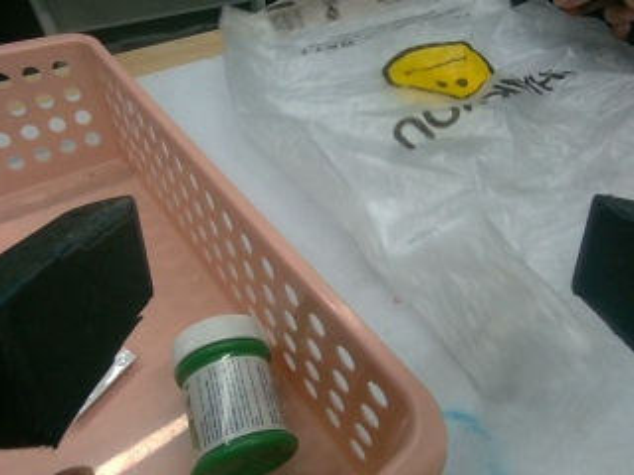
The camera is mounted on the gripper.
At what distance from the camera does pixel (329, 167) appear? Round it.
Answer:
0.31 metres
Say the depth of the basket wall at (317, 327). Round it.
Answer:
0.15 metres
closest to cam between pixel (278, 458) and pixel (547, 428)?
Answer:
pixel (278, 458)
